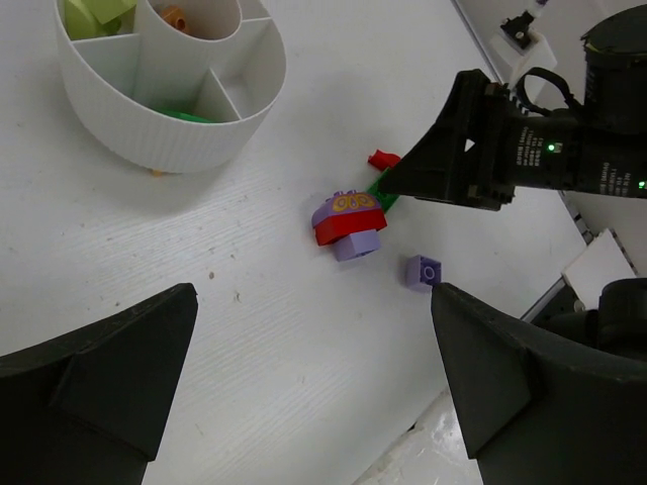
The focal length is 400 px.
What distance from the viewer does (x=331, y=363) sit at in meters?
0.348

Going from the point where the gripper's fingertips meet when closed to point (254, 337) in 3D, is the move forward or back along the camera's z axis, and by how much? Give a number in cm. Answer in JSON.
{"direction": "forward", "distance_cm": 17.2}

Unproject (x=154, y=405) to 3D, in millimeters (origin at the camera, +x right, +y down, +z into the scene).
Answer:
(-51, 47, 116)

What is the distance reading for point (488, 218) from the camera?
524 millimetres

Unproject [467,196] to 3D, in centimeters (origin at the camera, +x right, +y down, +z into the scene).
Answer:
(11.6, -4.3, 32.5)

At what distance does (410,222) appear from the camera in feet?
1.472

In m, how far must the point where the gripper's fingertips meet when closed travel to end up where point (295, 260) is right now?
0.214

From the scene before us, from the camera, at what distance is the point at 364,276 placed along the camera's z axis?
0.395 meters

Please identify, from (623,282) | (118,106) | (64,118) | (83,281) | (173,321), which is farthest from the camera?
(623,282)

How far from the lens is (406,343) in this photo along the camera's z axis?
39.6 centimetres

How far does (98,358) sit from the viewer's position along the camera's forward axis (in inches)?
3.49

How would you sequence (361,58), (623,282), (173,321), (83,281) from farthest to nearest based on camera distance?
(361,58) → (623,282) → (83,281) → (173,321)

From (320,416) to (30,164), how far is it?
29.2 cm

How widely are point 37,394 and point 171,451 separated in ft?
0.773

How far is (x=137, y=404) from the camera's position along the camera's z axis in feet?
0.350

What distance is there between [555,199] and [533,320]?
0.769ft

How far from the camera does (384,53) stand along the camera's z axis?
1.699 feet

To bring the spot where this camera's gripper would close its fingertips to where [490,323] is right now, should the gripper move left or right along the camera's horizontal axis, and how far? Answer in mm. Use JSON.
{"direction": "right", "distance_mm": 47}

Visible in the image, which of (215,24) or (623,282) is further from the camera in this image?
(623,282)

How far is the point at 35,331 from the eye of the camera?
0.827ft

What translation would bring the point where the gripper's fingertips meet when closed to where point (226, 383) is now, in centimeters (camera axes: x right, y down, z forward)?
(-7.0, 8.7, 15.1)

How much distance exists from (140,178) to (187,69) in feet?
0.331

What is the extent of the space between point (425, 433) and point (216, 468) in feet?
0.641

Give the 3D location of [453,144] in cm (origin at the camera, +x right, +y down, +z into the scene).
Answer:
(9.9, -8.0, 30.7)

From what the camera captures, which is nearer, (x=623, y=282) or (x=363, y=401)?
(x=363, y=401)

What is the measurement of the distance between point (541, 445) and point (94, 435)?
93 millimetres

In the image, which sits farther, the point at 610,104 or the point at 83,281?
the point at 83,281
